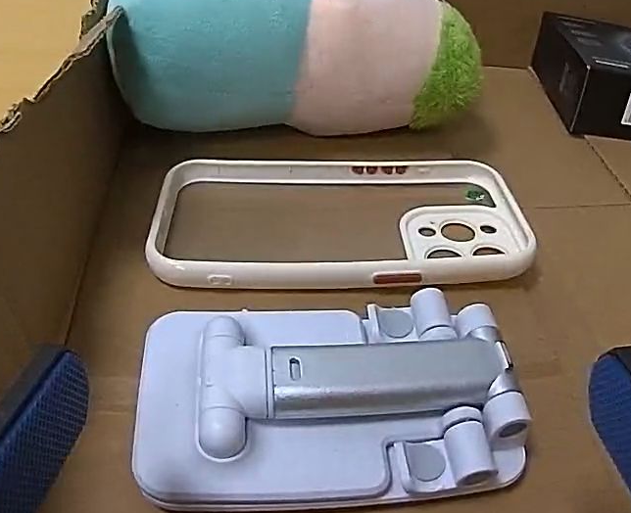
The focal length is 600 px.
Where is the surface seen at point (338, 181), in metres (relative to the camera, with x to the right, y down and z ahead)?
(0.010, -0.034, 0.272)

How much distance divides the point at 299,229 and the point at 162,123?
0.281 feet

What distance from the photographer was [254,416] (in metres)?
0.157

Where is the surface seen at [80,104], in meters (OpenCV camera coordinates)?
(-0.093, -0.058, 0.219)

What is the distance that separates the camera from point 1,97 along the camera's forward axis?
34.7cm

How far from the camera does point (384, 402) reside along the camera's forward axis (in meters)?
0.159

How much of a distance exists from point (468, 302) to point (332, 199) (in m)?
0.079

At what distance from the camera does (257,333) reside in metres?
0.182

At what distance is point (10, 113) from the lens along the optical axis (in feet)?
0.556

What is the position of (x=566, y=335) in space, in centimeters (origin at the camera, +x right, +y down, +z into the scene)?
(9.3, 3.2, 21.1)

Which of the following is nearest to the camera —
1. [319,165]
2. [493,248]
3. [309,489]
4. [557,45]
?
[309,489]

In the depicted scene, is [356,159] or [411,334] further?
[356,159]

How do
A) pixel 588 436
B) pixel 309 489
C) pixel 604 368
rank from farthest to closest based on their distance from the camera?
pixel 588 436
pixel 309 489
pixel 604 368

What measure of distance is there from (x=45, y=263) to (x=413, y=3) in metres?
0.198

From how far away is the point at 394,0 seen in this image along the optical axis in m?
0.258

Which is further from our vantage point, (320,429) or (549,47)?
(549,47)

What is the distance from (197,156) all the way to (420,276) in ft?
0.422

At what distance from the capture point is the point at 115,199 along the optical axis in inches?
10.09

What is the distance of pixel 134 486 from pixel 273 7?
0.195 m

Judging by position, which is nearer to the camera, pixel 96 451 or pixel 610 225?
pixel 96 451

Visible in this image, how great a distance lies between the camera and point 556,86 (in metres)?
0.355

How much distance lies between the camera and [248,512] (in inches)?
6.08

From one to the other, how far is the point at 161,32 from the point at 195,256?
95mm
